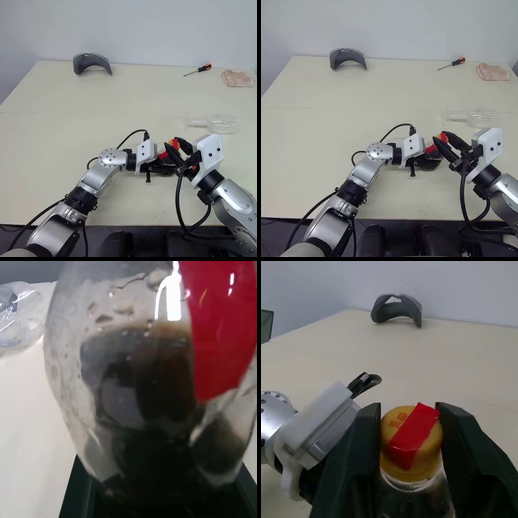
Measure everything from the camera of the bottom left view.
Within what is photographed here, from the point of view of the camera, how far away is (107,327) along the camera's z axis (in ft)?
0.46

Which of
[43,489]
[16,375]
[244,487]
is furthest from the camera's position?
[16,375]

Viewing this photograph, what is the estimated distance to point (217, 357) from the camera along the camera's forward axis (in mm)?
148

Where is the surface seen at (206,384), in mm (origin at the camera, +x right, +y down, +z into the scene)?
(49, -4, 134)

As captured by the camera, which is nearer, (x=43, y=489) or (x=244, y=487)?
(x=244, y=487)

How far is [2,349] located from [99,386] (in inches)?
8.52

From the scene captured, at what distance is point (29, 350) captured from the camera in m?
0.27

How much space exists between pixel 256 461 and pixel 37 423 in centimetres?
16.6

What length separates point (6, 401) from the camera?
7.89 inches

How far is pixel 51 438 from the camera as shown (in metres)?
0.16

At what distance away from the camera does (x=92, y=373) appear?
0.418 feet

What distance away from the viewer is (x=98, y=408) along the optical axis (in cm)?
11.8

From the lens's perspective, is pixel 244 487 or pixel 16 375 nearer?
pixel 244 487

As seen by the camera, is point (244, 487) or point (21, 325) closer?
point (244, 487)

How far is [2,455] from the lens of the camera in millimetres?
155

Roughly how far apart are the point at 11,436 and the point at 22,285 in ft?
0.70

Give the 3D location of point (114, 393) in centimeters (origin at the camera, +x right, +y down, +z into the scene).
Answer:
(-0.8, 0.2, 11.3)

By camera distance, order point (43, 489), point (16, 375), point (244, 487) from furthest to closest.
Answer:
point (16, 375), point (43, 489), point (244, 487)

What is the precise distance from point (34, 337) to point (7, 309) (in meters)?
0.04

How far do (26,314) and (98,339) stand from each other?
7.48 inches

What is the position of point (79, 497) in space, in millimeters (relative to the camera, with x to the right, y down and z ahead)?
(-13, 29, 57)

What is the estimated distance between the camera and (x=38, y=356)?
0.846 feet

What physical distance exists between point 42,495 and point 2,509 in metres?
0.02
